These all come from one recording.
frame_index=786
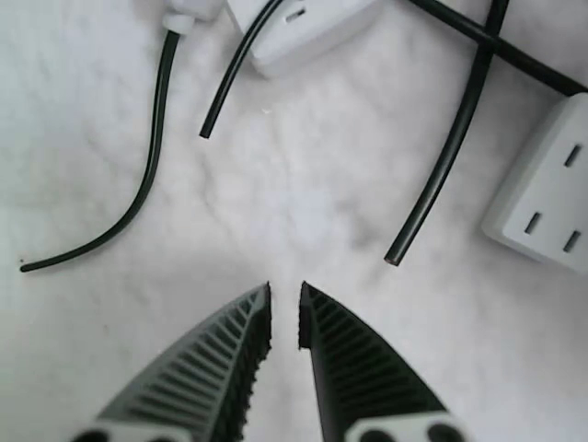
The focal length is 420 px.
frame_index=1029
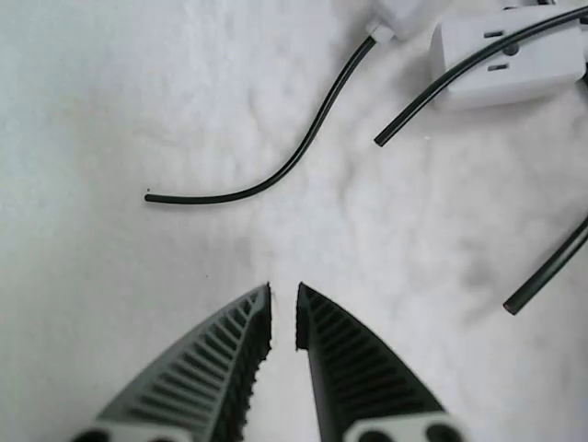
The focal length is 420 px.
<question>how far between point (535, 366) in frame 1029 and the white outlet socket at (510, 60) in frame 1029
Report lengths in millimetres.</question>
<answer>105</answer>
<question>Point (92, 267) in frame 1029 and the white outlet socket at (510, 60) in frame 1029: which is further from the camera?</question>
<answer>point (92, 267) in frame 1029</answer>
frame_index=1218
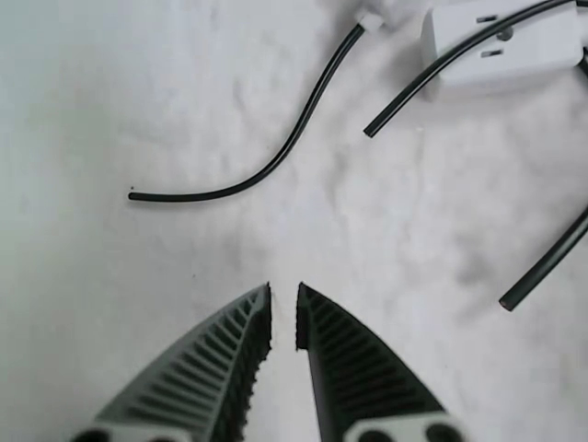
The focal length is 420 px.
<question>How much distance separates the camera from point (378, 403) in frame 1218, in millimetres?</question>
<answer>82</answer>
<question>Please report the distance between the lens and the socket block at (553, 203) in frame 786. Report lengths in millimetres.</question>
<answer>121</answer>
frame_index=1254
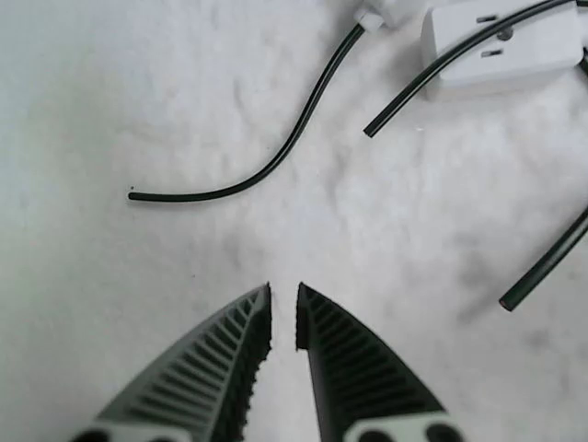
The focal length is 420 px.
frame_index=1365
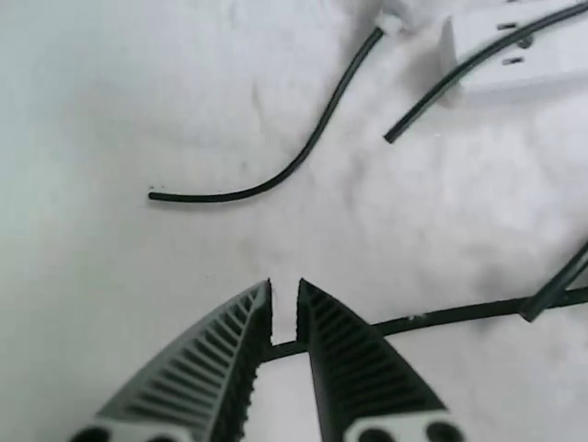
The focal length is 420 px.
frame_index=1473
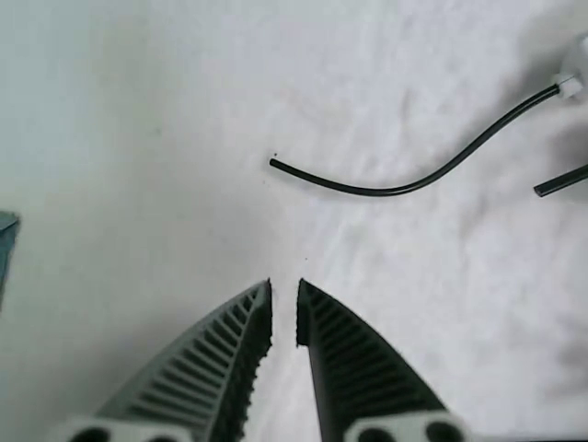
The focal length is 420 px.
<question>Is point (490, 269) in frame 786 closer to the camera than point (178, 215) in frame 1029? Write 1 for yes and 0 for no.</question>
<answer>1</answer>
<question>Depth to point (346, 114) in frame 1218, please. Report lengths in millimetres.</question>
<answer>153</answer>
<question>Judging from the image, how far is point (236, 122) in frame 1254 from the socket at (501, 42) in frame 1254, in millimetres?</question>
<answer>92</answer>
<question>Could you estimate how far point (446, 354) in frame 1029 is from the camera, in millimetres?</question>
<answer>153</answer>
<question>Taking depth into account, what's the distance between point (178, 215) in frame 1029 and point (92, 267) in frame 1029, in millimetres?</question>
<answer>42</answer>
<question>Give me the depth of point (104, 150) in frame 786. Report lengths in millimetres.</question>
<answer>153</answer>
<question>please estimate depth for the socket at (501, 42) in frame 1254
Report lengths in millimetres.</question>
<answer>129</answer>
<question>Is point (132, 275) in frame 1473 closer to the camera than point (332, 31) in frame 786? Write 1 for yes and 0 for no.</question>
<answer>0</answer>
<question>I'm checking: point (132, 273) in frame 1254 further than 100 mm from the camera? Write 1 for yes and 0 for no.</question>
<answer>1</answer>
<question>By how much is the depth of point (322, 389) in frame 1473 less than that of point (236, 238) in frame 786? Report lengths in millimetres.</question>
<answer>54</answer>
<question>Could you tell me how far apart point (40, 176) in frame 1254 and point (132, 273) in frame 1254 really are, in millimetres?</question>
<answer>56</answer>
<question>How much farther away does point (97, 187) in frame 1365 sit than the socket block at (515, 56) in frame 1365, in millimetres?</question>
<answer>37</answer>
